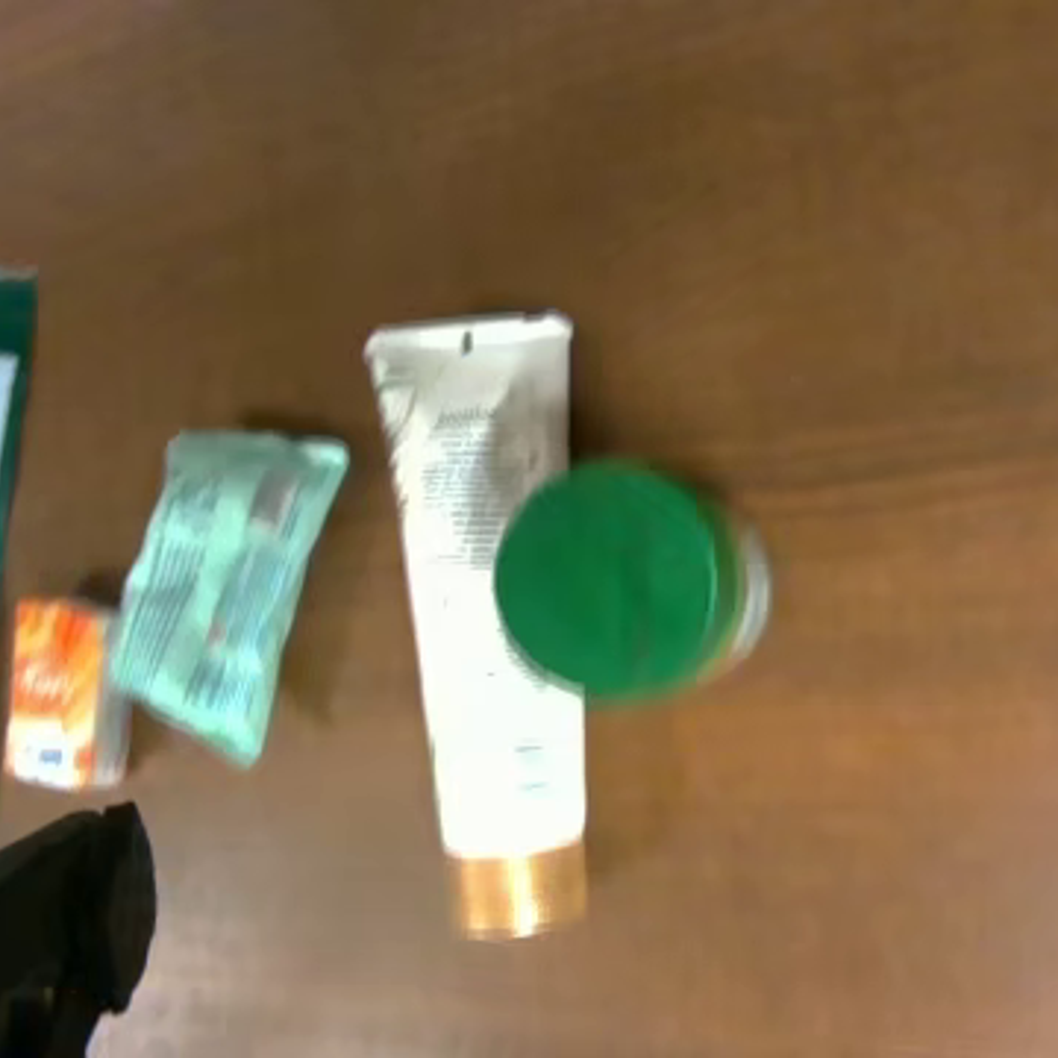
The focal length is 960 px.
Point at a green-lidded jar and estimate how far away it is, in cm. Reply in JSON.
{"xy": [633, 577], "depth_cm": 25.8}
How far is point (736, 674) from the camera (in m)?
0.33
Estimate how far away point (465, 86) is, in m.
0.39
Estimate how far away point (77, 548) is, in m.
0.44
